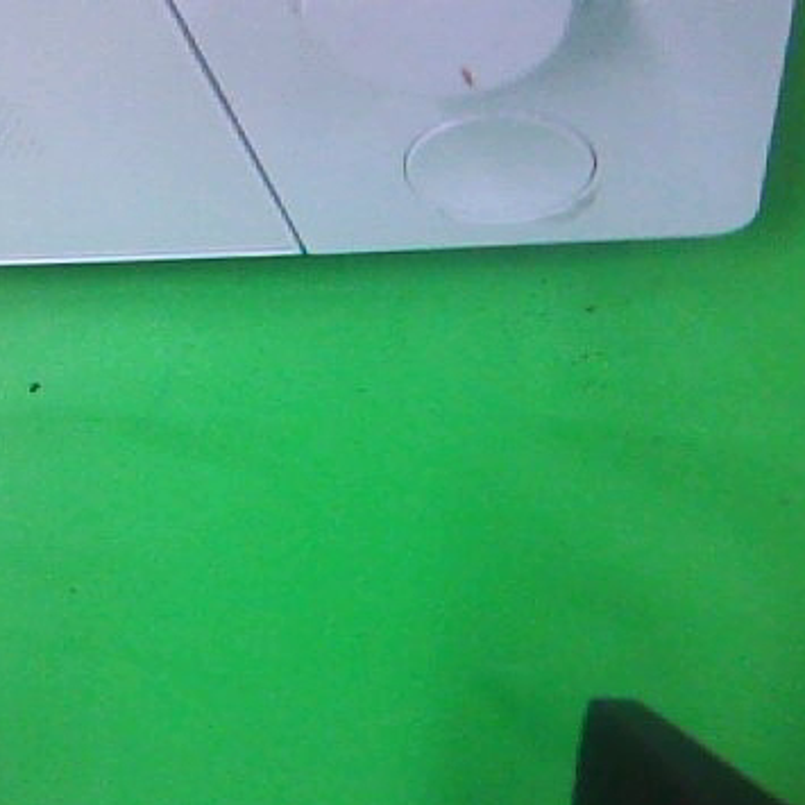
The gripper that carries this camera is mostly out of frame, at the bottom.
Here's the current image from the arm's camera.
Q: Left or right: where is the round button near (500, 171) relative to the jaws? Answer in a sentence.
A: Relative to the end effector, the round button near (500, 171) falls on the right.
Q: What's the along-axis gap between the gripper tips and the round button near (500, 171)? [centimeters] Answer in a sentence.
A: The gripper's remaining advance to be level with the round button near (500, 171) is 9.1 centimetres.
Q: Please tell me how far I should go up or down in the tool frame to center on the round button near (500, 171). [centimeters] Answer in a sentence.
A: From the hand camera's perspective, the round button near (500, 171) is offset from the gripper centerline by 5.7 centimetres up.
